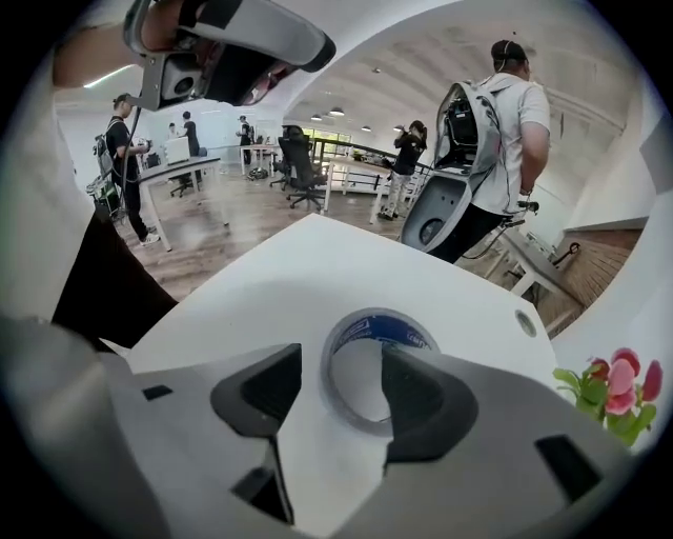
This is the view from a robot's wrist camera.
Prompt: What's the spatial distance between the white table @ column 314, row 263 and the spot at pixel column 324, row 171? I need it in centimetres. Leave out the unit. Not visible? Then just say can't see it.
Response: 248.6

